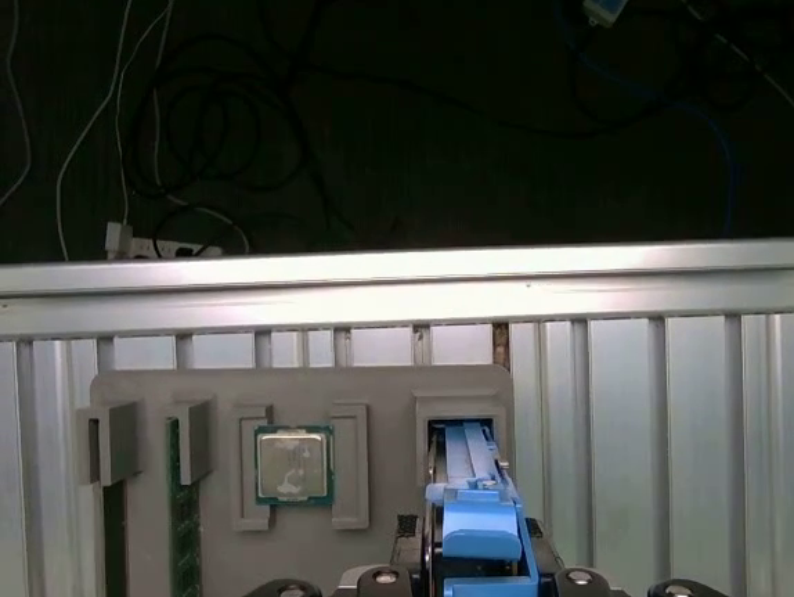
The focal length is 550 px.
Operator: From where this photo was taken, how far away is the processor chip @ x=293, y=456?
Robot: Approximately 25.6 centimeters.
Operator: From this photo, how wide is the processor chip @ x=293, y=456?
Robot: Just about 3.5 centimeters.
